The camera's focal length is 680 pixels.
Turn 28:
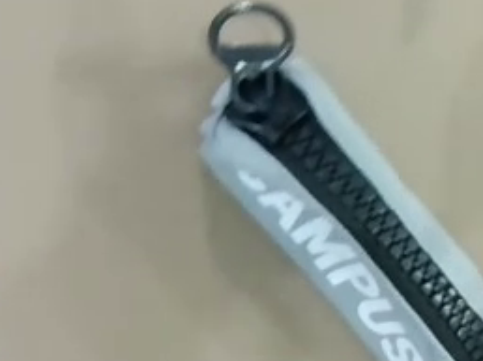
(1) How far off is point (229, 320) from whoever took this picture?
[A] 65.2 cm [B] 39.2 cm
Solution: B
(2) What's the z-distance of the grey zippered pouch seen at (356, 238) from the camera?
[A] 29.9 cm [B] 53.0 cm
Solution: A
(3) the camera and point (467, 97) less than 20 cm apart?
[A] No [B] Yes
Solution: A
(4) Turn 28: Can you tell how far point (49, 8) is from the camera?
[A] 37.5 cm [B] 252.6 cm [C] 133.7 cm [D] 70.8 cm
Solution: A
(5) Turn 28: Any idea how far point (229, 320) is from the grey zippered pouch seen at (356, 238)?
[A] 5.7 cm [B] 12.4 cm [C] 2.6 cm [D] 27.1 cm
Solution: B
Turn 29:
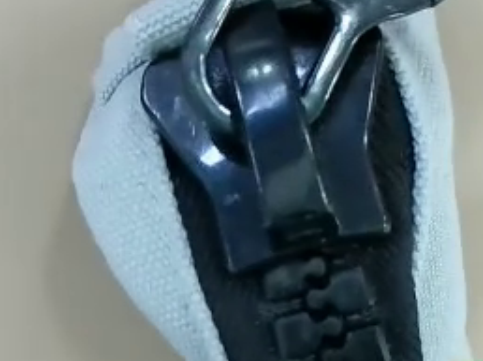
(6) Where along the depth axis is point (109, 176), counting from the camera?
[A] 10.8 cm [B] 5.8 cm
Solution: A
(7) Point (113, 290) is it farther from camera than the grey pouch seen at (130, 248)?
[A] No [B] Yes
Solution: B
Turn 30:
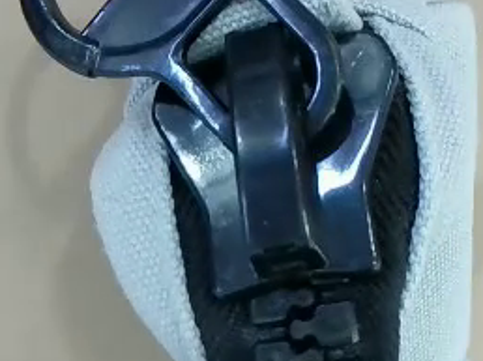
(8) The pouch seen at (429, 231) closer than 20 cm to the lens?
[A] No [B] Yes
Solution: B
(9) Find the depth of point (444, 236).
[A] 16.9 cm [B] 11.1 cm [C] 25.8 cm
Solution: B
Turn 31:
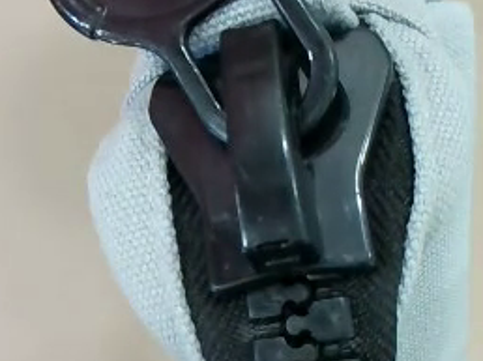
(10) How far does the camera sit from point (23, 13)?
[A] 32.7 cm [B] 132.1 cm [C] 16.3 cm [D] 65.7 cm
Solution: A
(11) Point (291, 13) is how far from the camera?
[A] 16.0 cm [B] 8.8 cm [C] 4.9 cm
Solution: B
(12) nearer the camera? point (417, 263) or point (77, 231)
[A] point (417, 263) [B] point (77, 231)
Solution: A
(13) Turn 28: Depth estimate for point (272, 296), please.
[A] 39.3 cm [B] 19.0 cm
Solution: A
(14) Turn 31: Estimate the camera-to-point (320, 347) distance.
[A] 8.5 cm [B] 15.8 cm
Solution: A
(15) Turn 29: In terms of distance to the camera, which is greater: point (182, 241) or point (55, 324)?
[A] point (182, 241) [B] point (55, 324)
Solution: B
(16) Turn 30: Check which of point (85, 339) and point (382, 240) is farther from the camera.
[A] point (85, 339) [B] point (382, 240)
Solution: A
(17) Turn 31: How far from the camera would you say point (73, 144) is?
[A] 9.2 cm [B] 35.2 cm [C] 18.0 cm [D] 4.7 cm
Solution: B
